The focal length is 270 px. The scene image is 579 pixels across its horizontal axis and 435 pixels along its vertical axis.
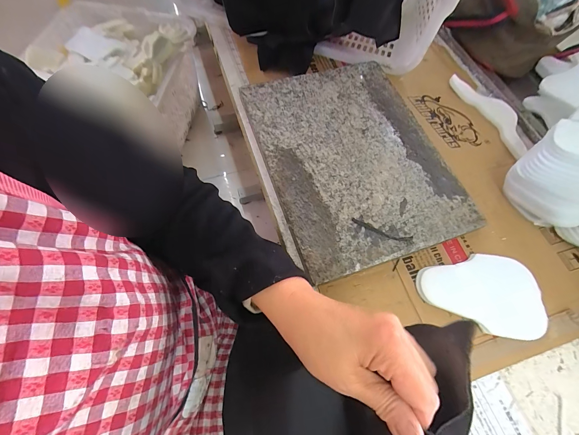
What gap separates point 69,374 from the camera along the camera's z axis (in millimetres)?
151

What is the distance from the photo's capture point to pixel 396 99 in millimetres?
534

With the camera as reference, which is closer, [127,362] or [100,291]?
[100,291]

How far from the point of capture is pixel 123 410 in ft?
0.61

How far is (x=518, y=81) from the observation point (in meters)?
0.66

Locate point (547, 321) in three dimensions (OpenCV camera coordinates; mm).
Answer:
(362, 146, 380)

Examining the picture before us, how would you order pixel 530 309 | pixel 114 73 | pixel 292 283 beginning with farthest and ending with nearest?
pixel 114 73 > pixel 530 309 > pixel 292 283

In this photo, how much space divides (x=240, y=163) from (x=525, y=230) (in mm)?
1143

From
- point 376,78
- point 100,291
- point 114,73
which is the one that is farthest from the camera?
point 114,73

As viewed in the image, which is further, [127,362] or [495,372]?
[495,372]

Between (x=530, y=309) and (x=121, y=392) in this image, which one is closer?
(x=121, y=392)

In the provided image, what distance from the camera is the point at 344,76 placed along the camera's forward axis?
55.8 cm

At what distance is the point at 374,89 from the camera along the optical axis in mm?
544

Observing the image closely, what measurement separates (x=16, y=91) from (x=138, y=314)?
15.3 cm

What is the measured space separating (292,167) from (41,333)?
1.194ft

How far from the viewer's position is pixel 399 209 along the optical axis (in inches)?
16.88

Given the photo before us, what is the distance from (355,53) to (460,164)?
13.70 inches

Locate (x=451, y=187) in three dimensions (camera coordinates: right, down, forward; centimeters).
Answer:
(27.1, -4.9, 45.1)

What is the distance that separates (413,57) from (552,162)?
333 millimetres

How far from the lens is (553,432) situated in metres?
0.34

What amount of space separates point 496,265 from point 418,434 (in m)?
0.33

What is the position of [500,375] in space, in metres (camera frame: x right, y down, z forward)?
(0.281, 0.210, 0.361)

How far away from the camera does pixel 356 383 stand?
0.616 feet
